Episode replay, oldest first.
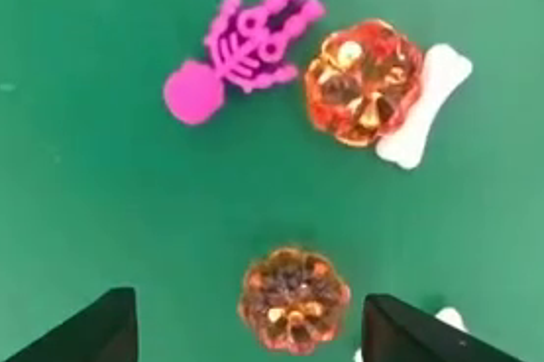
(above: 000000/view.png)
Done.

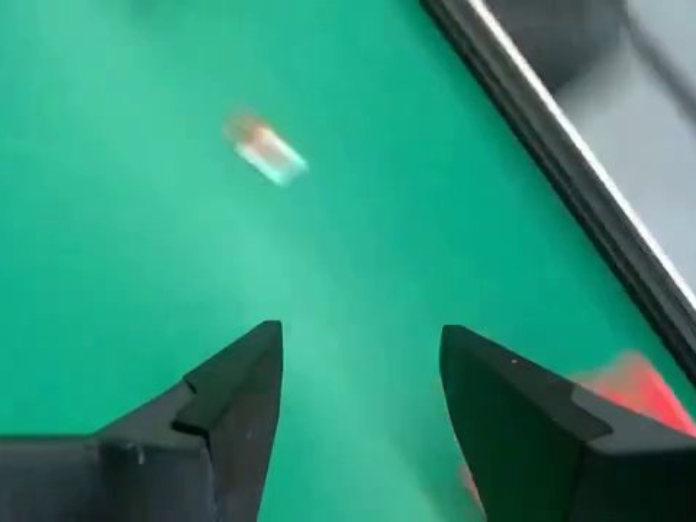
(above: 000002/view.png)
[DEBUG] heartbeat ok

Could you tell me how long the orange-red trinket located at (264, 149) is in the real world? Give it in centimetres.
5.0
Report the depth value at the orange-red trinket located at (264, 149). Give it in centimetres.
27.9
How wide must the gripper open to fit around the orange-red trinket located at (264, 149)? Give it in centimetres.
2.3
